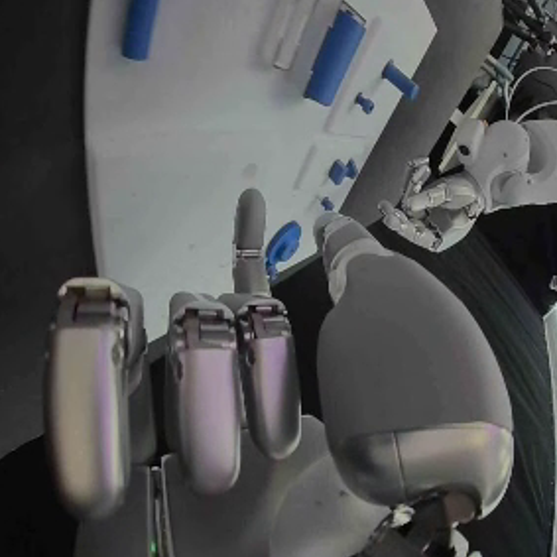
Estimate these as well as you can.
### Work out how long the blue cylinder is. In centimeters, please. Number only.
6.2

